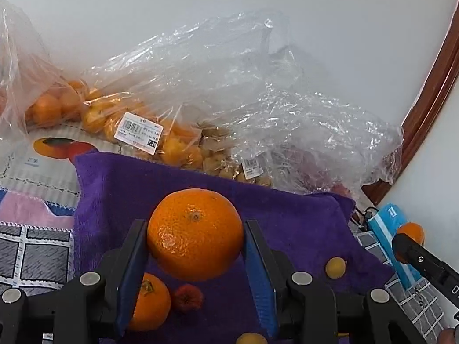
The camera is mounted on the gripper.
Q1. Stretching a string straight from the camera to each, which of the small red fruit seen at (187, 298) or the large round orange seen at (195, 234) needs more string?
A1. the small red fruit

Q2. Scanning the photo from top to bottom, do you reach the small red fruit seen at (187, 298) after the large round orange seen at (195, 234)?
A2. yes

